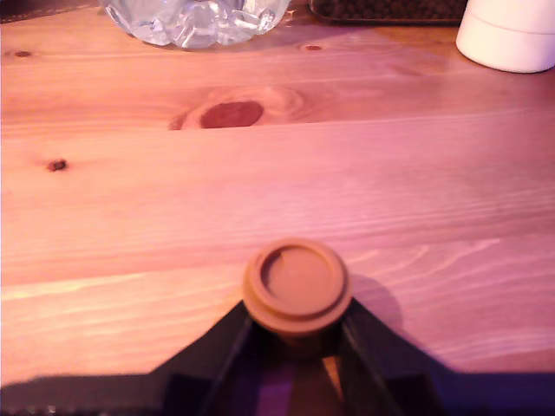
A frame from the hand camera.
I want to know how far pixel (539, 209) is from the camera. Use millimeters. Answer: About 170 millimeters
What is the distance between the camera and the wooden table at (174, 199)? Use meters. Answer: About 0.17 meters
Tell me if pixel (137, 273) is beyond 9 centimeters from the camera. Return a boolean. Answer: True
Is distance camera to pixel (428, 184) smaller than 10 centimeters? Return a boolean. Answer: False
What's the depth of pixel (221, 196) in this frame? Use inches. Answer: About 7 inches
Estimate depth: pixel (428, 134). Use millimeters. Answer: About 210 millimeters
